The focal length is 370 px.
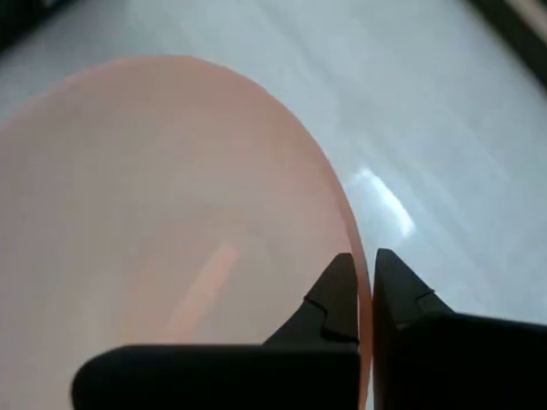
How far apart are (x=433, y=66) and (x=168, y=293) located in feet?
0.989

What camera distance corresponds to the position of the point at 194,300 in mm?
179

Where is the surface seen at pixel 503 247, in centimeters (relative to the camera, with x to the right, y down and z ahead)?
(19.0, 3.5, 28.7)

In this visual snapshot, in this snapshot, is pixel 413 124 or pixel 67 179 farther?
pixel 413 124

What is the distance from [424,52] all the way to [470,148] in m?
0.101

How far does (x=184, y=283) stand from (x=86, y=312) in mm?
46

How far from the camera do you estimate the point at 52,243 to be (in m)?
0.177

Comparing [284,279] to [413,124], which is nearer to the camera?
[284,279]

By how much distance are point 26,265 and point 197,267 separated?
2.90 inches

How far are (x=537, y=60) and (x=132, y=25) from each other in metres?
0.398

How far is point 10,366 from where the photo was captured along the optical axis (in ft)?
0.528

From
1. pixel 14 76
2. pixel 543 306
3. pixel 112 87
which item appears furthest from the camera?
pixel 14 76

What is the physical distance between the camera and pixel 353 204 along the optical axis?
1.057 feet

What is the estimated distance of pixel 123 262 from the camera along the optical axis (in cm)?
18.5

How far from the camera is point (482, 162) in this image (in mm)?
304

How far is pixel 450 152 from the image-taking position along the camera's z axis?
311 millimetres

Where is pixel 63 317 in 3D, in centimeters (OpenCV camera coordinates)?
(-9.6, 5.1, 17.5)

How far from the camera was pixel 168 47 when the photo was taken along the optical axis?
1.271ft

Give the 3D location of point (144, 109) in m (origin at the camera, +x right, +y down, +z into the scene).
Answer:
(-0.057, -0.042, 0.169)

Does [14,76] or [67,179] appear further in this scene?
[14,76]

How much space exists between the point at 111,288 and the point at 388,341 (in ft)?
0.503

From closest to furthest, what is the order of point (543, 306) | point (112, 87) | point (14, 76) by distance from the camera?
point (112, 87) → point (543, 306) → point (14, 76)

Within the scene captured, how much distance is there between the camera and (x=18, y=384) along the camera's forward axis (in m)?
0.160
